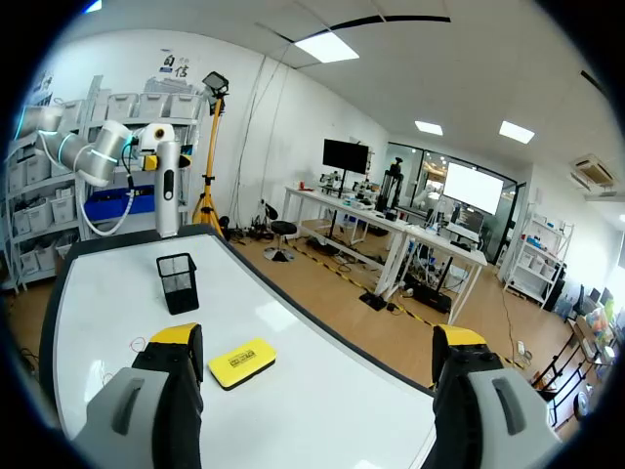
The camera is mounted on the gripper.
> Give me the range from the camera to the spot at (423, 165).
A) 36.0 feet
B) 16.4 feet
B)
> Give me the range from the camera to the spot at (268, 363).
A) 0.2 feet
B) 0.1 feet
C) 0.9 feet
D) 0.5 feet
C)
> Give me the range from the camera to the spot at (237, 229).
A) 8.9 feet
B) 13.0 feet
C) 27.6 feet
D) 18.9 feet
A)
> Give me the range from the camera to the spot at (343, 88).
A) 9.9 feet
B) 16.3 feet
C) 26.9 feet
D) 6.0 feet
A)
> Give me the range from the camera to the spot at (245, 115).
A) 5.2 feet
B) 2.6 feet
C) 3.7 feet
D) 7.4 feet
D)
